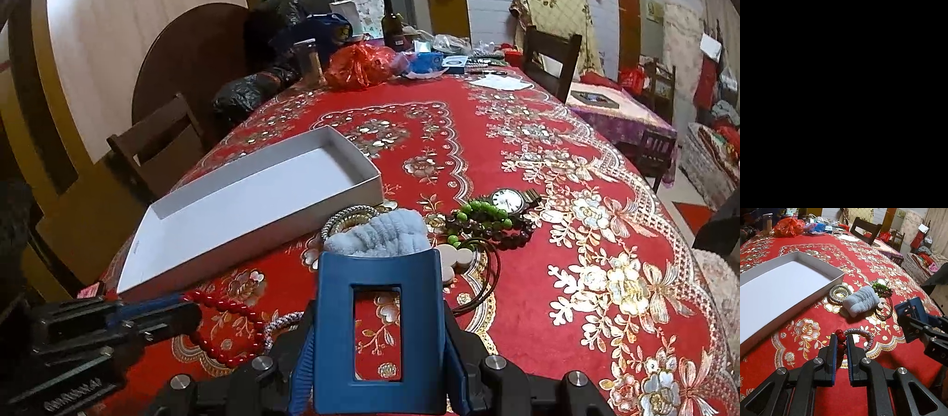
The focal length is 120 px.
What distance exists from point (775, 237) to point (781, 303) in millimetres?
645

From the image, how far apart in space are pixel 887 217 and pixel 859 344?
3.831 meters

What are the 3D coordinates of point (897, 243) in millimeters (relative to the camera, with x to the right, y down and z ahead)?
(1617, -2017, 2799)

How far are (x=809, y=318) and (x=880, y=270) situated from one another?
0.360m

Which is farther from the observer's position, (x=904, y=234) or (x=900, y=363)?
(x=904, y=234)

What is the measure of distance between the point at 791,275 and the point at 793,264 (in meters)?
0.066

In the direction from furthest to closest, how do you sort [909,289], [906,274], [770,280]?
1. [906,274]
2. [909,289]
3. [770,280]

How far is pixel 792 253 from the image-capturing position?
1.114ft

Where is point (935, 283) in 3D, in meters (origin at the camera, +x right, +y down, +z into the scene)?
(0.926, -0.285, 0.906)

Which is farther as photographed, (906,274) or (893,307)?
(906,274)

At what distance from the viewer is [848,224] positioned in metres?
2.317

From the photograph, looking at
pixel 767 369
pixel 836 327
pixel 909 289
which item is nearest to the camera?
pixel 767 369

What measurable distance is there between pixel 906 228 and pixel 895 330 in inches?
152.38

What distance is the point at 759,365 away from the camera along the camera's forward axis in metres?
0.140

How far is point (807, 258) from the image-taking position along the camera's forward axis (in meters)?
0.346

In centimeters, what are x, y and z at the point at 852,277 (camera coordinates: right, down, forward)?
(2.8, -10.5, 35.3)

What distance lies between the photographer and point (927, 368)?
0.637 ft

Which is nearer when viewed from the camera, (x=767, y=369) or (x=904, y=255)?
(x=767, y=369)

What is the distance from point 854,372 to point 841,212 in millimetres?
3214

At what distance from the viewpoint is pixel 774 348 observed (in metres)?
0.166

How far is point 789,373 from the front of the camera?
66mm

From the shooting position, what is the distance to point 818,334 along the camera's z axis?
205 millimetres

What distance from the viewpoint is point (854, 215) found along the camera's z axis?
2.186m
